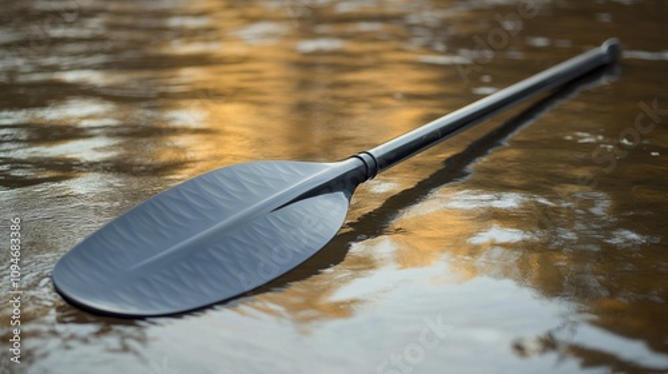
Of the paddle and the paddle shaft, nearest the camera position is the paddle.
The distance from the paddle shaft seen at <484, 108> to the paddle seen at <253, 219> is 0.7 m.
